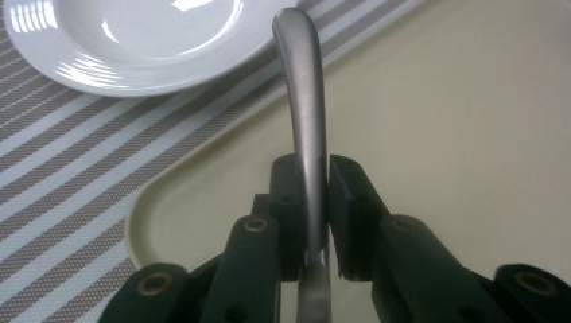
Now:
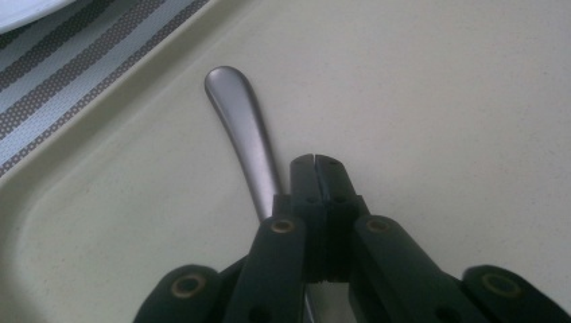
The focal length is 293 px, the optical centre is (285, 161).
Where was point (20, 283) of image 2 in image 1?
[149, 249]
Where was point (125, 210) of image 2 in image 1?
[217, 214]
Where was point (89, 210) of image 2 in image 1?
[194, 210]
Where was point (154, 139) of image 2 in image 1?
[240, 169]
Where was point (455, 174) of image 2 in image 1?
[435, 227]
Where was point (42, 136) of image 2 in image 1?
[164, 154]
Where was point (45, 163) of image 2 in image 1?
[172, 175]
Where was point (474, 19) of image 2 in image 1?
[466, 122]
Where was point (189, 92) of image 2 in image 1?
[267, 141]
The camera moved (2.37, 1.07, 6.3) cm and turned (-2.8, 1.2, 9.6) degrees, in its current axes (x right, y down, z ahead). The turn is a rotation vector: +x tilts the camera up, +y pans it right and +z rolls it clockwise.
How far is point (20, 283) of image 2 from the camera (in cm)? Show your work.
Match in image 1: (149, 249)
Lens distortion: small
Without the rotation = (149, 249) rotated by (2.8, -1.2, -9.6) degrees = (159, 256)
Parallax in x = 159 - 20 = 139 px
Pixels from centre = 159 - 285 = -126 px
Depth = (focal length * move right - pixels from centre * move ahead) / parallax = (293 * 2.37 - (-126) * 6.3) / 139 = (694.41 - (-793.8)) / 139 = 1488.21 / 139 = 10.7 cm
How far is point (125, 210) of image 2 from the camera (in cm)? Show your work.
Match in image 1: (217, 214)
Lens distortion: small
Without the rotation = (217, 214) rotated by (2.8, -1.2, -9.6) degrees = (220, 211)
Parallax in x = 220 - 125 = 95 px
Pixels from centre = 220 - 285 = -65 px
Depth = (focal length * move right - pixels from centre * move ahead) / parallax = (293 * 2.37 - (-65) * 6.3) / 95 = (694.41 - (-409.5)) / 95 = 1103.91 / 95 = 11.6 cm
